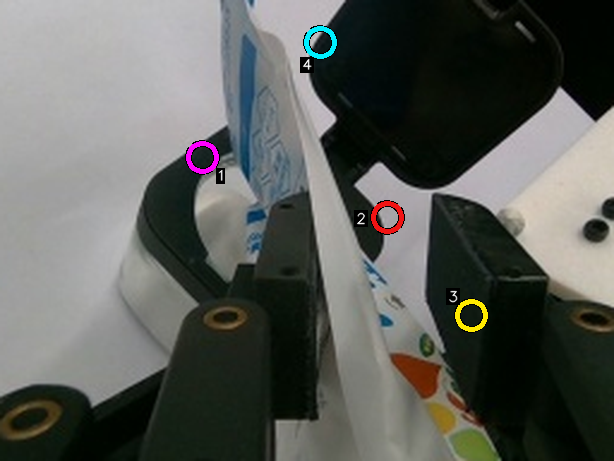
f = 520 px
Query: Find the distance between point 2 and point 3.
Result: 0.23 m
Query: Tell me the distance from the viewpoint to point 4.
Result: 0.19 m
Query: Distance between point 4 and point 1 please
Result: 0.06 m
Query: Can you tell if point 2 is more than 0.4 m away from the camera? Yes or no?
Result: no
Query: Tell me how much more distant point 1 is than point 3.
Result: 0.10 m
